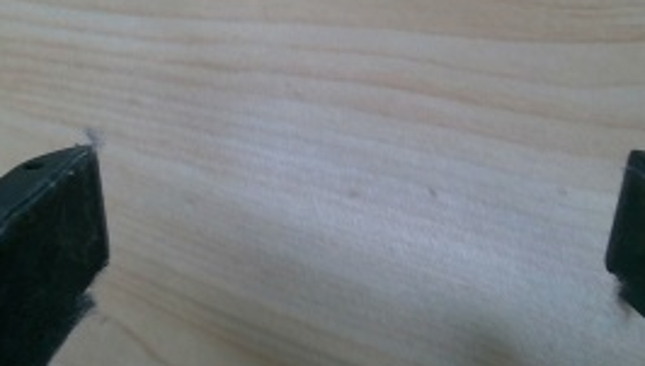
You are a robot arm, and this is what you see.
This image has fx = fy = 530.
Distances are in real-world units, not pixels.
Distance of pixel 396,219 relative to pixel 474,15?
Answer: The distance is about 2.9in.
Range to pixel 292,35?
Answer: About 6.2in from the camera.
Work out how far pixel 304,47 is from the camera's viewpoint.
Answer: It's roughly 6.2in from the lens.
From this vantage point, how far off is pixel 539,103?
Answer: The depth is 5.8in.
